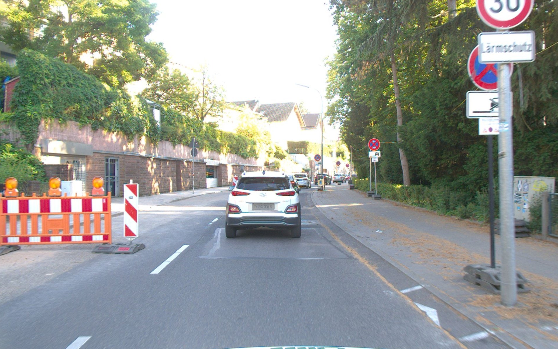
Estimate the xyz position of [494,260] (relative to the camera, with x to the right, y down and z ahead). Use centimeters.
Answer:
(346, 132, 757)

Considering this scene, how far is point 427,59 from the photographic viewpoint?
14.9 metres

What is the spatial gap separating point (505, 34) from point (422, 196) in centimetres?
1308

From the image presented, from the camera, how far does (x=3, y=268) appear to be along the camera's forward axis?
783 centimetres

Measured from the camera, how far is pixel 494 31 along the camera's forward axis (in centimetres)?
515

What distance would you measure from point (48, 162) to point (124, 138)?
22.6 ft

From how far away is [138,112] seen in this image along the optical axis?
29.9m

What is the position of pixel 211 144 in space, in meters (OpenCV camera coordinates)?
(-6.82, -2.87, 47.59)

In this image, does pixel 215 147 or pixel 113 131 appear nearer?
pixel 113 131

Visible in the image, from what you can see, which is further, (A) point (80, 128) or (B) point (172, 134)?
(B) point (172, 134)

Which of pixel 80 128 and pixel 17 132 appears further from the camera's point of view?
pixel 80 128

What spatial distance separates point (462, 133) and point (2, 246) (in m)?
12.4

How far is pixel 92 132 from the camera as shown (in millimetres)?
23864

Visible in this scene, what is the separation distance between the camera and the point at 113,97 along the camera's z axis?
25.4 meters

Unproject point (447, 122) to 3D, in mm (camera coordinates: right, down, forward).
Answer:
(4960, -1460, 13810)

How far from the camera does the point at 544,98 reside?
35.4ft

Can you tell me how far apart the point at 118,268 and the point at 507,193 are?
29.6ft

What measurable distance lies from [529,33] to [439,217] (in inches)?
375

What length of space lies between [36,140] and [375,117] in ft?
73.0

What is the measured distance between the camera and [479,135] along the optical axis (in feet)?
48.7

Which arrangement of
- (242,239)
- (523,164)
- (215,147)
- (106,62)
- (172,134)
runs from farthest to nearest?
1. (215,147)
2. (172,134)
3. (106,62)
4. (523,164)
5. (242,239)

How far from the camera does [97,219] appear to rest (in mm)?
15281

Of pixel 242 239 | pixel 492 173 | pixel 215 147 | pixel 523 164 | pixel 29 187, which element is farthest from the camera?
pixel 215 147
